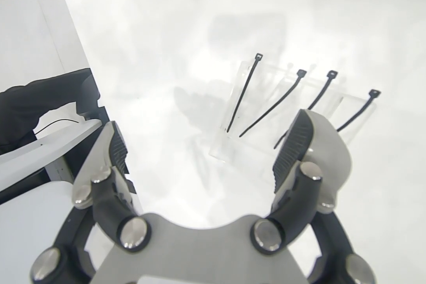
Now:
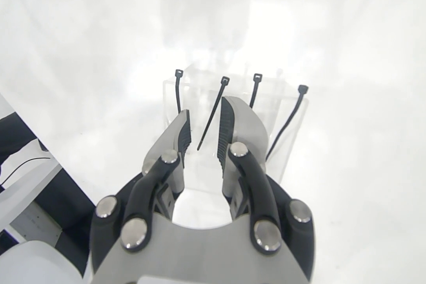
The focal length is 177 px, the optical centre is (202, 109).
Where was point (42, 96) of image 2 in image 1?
[118, 57]
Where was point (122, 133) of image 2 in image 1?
[175, 106]
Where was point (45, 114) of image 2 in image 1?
[114, 74]
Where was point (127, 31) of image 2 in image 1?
[212, 15]
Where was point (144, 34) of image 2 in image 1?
[226, 21]
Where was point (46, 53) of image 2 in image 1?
[135, 21]
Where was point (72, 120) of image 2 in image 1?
[135, 84]
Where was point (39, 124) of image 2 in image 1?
[106, 82]
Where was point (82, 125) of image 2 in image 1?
[142, 90]
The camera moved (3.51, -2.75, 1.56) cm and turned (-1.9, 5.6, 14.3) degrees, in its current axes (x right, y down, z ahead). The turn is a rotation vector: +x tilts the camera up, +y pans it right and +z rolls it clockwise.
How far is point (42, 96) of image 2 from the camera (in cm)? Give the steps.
In image 1: (118, 57)
Lens distortion: small
Corrected for the turn = (118, 57) rotated by (1.9, -5.6, -14.3) degrees = (83, 74)
Parallax in x = 83 − 42 = 41 px
Pixels from centre = 83 − 202 = -119 px
Depth = (focal length × move right − pixels from centre × move ahead) / parallax = (177 × 3.51 − (-119) × 1.56) / 41 = (621.27 − (-185.64)) / 41 = 806.91 / 41 = 19.7 cm
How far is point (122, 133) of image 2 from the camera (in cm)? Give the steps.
In image 1: (175, 106)
Lens distortion: small
Corrected for the turn = (175, 106) rotated by (1.9, -5.6, -14.3) degrees = (156, 109)
Parallax in x = 156 − 122 = 34 px
Pixels from centre = 156 − 202 = -46 px
Depth = (focal length × move right − pixels from centre × move ahead) / parallax = (177 × 3.51 − (-46) × 1.56) / 34 = (621.27 − (-71.76)) / 34 = 693.03 / 34 = 20.4 cm
